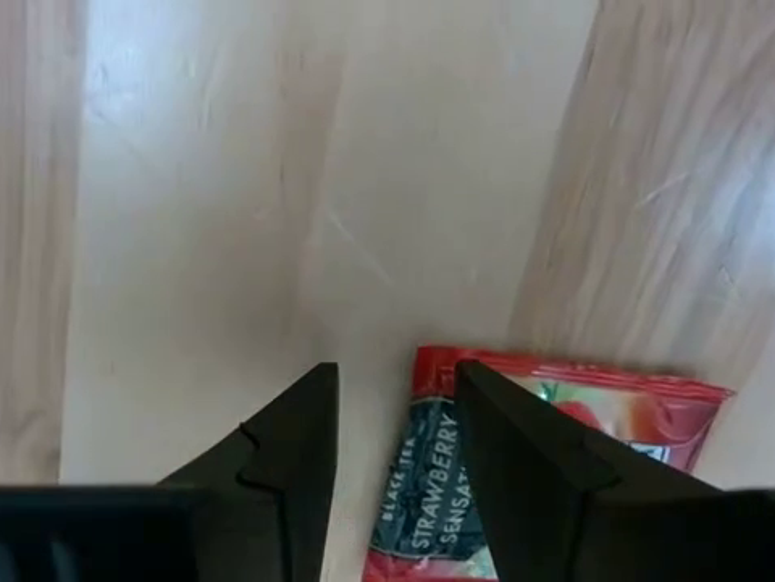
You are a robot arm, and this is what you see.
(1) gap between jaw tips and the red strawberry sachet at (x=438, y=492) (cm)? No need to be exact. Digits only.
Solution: 3
